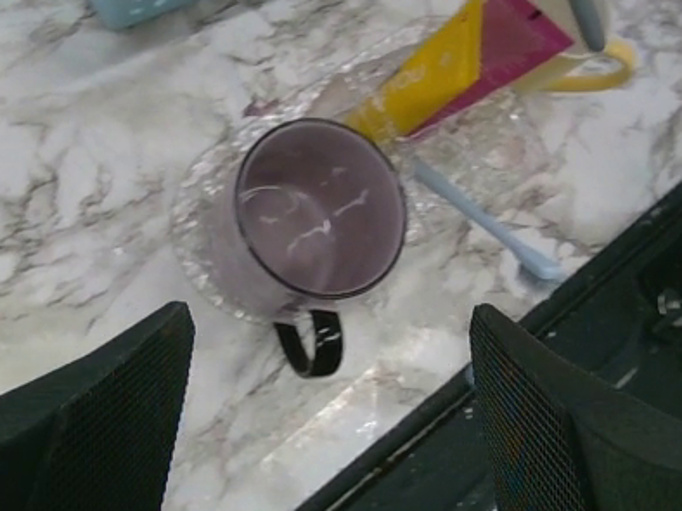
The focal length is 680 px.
proximity winner the cup at (317,231) vs the spot at (608,134): the cup at (317,231)
camera depth of the spot at (130,153): 38 cm
farther item, the spot at (286,347) vs the light-blue toothbrush at (485,226): the light-blue toothbrush at (485,226)
range to the spot at (222,442): 37 cm
deeper object, the spot at (6,304) vs the spot at (63,407): the spot at (6,304)
d(the cup at (317,231), the spot at (130,153)): 11 cm
camera range to the spot at (127,0): 36 cm
